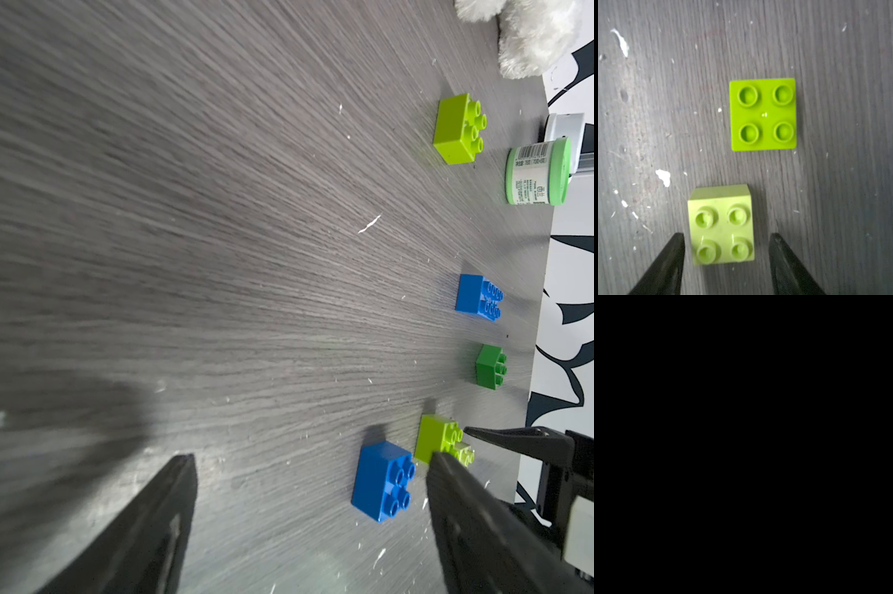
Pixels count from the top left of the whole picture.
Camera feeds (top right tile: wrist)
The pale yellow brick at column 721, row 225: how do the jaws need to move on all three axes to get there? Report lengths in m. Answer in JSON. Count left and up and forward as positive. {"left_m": 0.006, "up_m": 0.015, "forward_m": -0.003}
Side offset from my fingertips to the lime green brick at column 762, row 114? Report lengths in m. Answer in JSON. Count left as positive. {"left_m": -0.013}
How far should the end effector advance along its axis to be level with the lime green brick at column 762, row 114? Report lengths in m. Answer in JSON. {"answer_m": 0.018}
